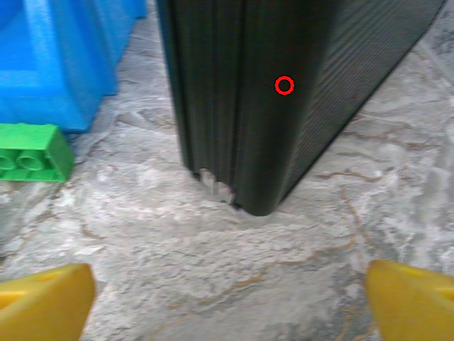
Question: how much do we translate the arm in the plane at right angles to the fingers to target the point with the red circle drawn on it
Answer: Right 16 mm; up 60 mm.

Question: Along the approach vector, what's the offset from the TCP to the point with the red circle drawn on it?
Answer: Around 16 mm.

